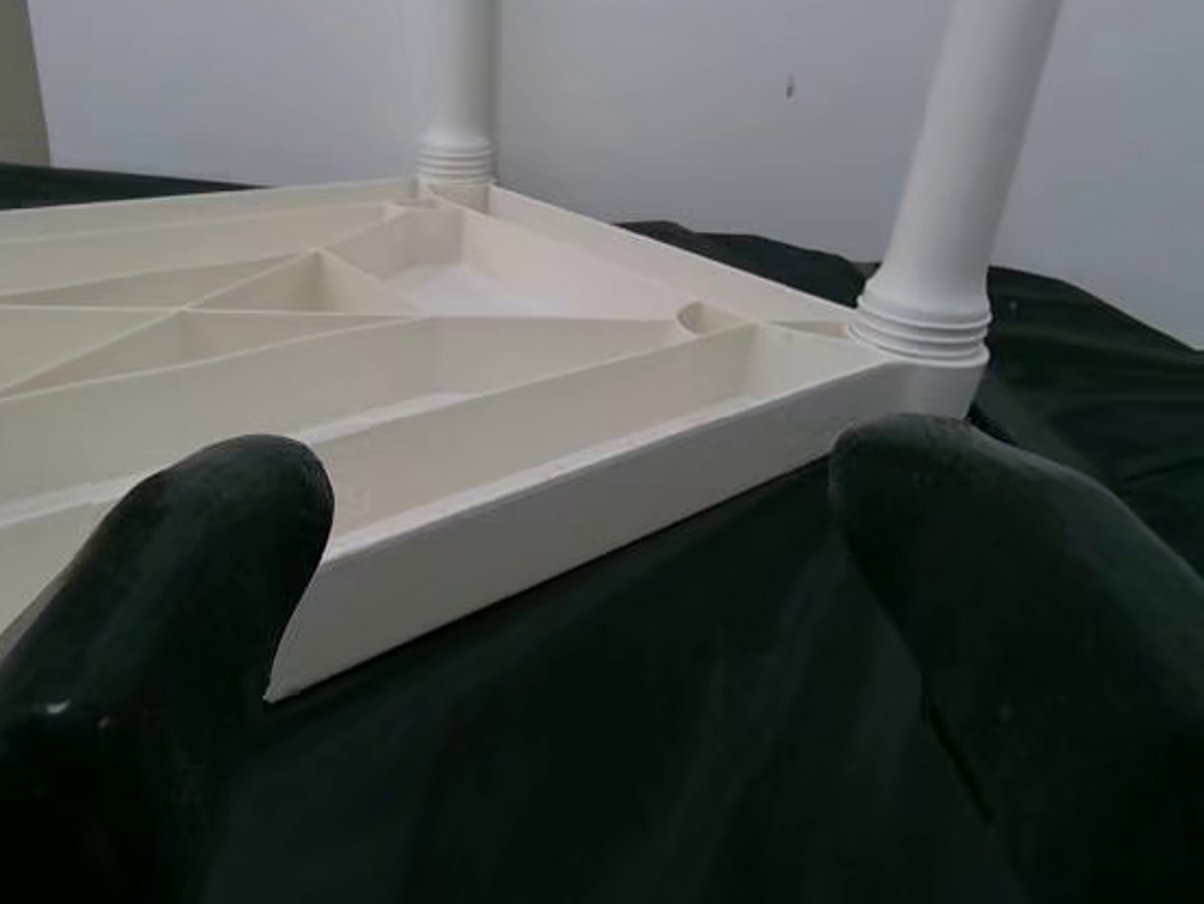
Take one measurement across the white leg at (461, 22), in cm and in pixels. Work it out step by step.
Actual size ≈ 3.7 cm
Endpoints: (430, 21), (493, 23)
Size in pixels = √((493 − 430)² + (23 − 21)²) = 63 px
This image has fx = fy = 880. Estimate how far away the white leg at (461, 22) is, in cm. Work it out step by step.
Depth = focal length × actual size ÷ size in pixels = 880 × 3.7 ÷ 63 = 51.7 cm
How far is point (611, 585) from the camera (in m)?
0.236
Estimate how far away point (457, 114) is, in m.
0.535
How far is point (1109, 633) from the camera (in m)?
0.063
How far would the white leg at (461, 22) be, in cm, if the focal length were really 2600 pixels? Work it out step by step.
Depth = focal length × actual size ÷ size in pixels = 2600 × 3.7 ÷ 63 = 152.7 cm
